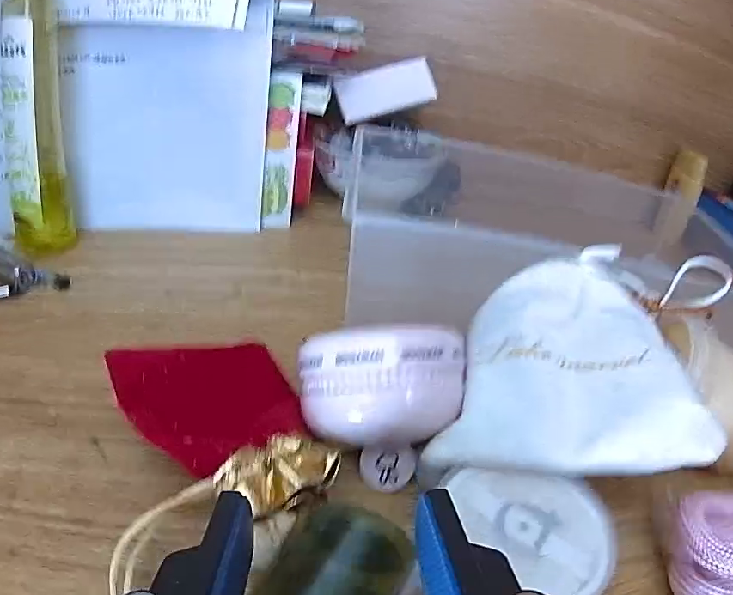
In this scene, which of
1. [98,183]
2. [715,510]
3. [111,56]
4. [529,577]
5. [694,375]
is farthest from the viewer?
[98,183]

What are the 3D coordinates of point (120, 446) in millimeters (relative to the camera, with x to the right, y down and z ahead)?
(-97, 57, 186)

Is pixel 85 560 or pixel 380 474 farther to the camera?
pixel 380 474

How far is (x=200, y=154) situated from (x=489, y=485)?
10.83 inches

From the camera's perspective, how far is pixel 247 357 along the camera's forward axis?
21.4 cm

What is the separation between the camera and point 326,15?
1.313 ft

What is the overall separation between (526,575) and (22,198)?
0.336 meters

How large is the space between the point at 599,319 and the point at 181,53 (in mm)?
279

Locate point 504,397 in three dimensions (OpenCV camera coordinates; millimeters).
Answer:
(47, 33, 172)

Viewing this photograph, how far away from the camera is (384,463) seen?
189 mm

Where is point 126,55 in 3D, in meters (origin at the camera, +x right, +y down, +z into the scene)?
(-0.148, -0.161, 0.288)

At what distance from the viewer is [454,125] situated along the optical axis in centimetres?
46.2

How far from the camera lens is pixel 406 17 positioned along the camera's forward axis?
1.337 ft

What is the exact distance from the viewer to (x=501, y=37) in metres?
0.421

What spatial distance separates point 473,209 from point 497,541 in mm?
282

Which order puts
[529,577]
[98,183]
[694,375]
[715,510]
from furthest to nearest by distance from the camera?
[98,183], [694,375], [715,510], [529,577]

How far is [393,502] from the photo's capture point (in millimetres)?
184

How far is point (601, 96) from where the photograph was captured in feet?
1.485

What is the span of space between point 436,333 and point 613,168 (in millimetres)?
417

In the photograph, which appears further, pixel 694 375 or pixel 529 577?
pixel 694 375

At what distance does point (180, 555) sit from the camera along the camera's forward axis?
8.4 centimetres

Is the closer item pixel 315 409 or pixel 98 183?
pixel 315 409

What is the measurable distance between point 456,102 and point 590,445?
0.367m
